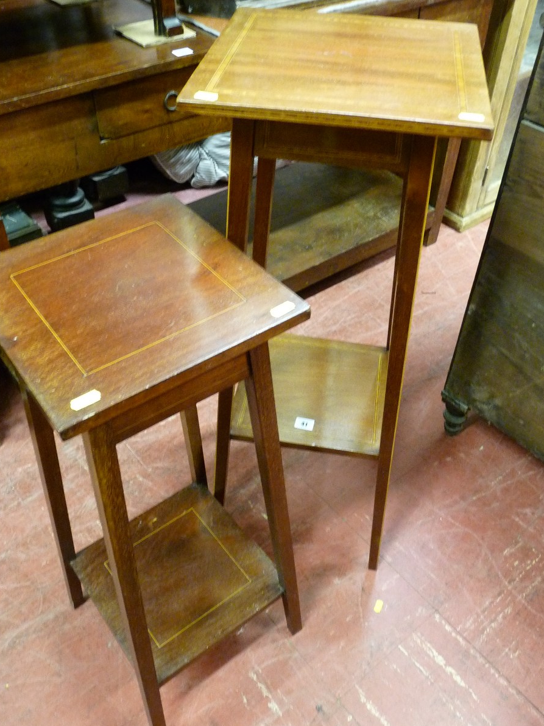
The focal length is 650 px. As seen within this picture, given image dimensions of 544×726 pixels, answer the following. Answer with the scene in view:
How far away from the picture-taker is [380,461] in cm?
129

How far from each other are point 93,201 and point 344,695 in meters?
2.13

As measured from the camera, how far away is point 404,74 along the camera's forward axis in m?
0.98

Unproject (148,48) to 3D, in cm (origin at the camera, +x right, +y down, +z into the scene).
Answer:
(-28, -72, 152)

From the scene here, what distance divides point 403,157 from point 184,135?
0.79 meters

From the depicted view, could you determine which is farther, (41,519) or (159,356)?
(41,519)

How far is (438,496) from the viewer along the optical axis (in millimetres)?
1662

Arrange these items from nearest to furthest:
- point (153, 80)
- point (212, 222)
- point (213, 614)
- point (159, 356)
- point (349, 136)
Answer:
point (159, 356), point (349, 136), point (213, 614), point (153, 80), point (212, 222)

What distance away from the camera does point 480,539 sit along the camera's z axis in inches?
61.7

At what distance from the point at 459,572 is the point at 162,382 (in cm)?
102

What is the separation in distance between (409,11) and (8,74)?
43.8 inches

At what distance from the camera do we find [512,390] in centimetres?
163

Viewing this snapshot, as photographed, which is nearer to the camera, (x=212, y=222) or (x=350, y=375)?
(x=350, y=375)

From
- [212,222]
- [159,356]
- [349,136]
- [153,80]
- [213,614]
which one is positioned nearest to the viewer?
[159,356]

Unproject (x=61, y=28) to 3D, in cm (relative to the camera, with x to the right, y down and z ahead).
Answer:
(-51, -81, 160)

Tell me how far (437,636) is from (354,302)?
1164mm

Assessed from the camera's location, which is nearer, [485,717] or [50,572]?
[485,717]

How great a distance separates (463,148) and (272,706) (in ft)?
6.43

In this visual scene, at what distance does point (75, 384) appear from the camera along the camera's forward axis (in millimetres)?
792

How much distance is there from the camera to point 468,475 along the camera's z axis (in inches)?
67.6

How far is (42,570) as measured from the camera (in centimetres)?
149

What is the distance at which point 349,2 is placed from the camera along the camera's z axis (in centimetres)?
176

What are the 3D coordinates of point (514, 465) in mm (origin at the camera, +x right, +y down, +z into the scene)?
(648, 274, 1747)
